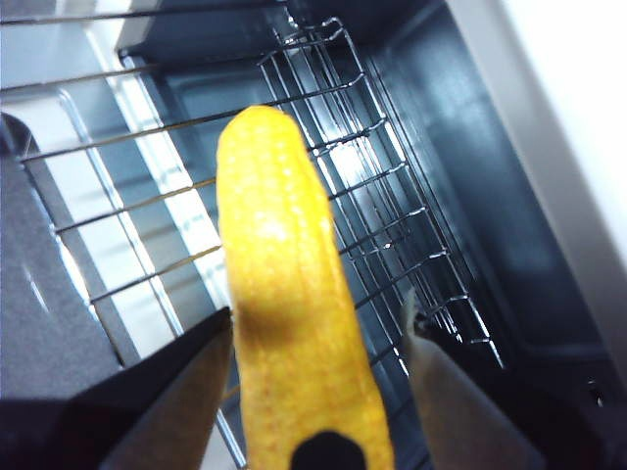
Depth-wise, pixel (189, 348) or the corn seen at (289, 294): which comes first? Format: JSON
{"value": "pixel (189, 348)"}
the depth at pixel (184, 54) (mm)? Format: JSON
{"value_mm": 212}
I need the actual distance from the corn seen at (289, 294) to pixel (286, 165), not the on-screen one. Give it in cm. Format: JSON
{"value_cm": 3.9}
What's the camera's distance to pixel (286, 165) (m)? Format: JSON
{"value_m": 0.134}
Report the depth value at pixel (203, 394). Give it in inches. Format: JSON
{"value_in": 4.1}
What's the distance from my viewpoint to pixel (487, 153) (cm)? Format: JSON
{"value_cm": 28.4}
